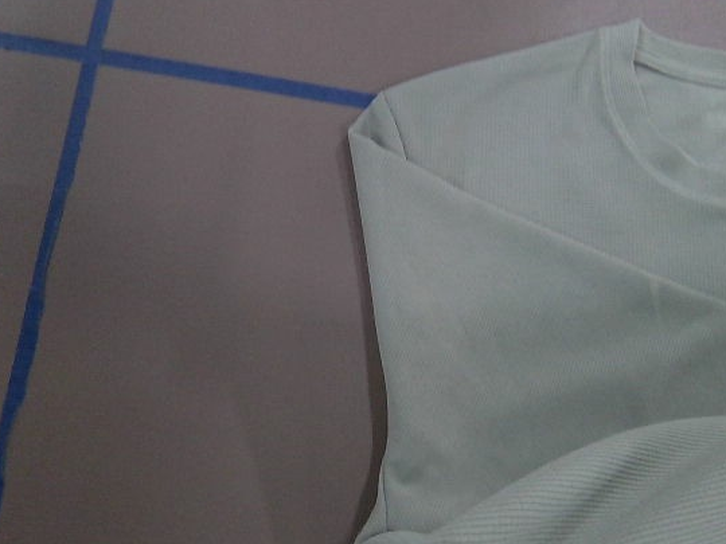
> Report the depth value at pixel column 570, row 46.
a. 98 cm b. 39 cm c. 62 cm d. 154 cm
b
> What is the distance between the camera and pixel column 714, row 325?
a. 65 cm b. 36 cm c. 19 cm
b
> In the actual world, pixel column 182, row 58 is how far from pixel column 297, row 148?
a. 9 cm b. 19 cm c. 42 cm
a
